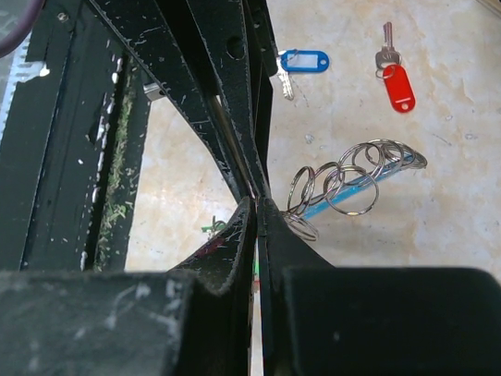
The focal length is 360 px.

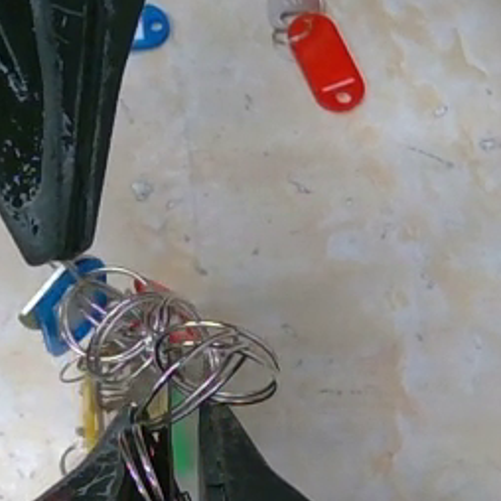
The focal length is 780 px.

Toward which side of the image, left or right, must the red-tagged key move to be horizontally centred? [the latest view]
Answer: Left
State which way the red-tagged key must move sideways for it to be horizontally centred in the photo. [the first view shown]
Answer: Left
